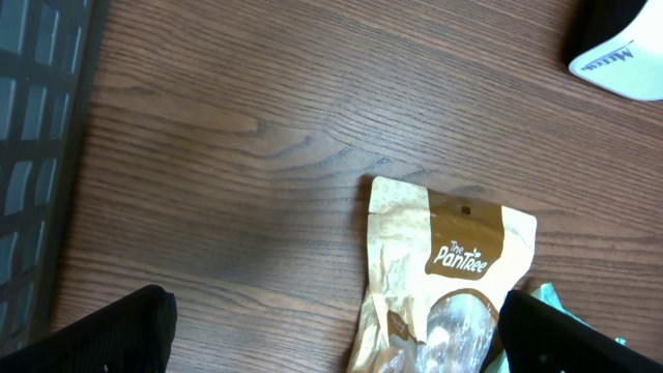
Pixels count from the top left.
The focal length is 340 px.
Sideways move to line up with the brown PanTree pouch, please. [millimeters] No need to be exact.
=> The lateral move that lines the hand up with the brown PanTree pouch is 84 millimetres right.
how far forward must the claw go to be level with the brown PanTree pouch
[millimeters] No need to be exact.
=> The approach depth from the fingertips to the brown PanTree pouch is about 124 millimetres.
